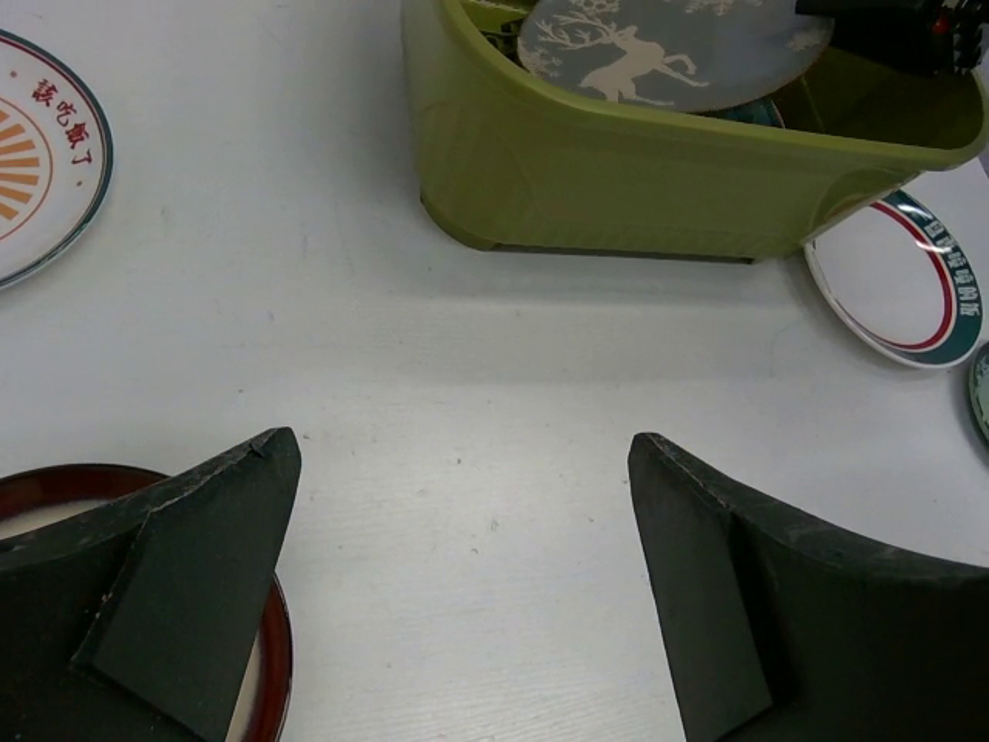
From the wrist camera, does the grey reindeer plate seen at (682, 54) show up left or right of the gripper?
right
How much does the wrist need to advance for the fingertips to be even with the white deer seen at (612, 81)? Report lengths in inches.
13.8
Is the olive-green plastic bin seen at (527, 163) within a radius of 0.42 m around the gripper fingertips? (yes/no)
Yes.
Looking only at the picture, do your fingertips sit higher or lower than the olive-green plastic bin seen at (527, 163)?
Lower.
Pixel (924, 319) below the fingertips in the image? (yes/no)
No.
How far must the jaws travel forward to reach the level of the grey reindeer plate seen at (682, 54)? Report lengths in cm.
36.6
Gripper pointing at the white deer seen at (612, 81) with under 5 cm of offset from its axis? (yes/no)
No.
